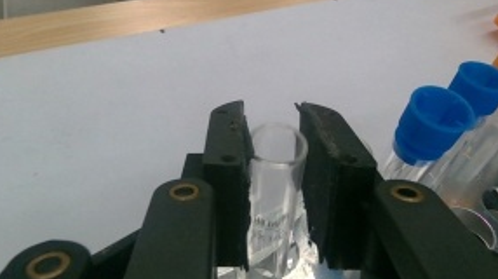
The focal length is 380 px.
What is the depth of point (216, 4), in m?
0.432
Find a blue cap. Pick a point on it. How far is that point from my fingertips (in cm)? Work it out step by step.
Where the fingertips would meet: at (265, 154), depth ≈ 11.4 cm
Blue cap: at (437, 117), depth ≈ 10.2 cm
Forward = object depth − fingertip depth = 10.2 − 11.4 = -1.2 cm
Right of the fingertips ≈ 4.6 cm
Down from the fingertips ≈ -1.1 cm
Distance = √(forward² + right² + down²) = √((-1.2)² + 4.6² + (-1.1)²) = 4.9 cm
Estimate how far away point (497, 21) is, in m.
0.376
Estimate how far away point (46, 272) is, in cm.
5.8
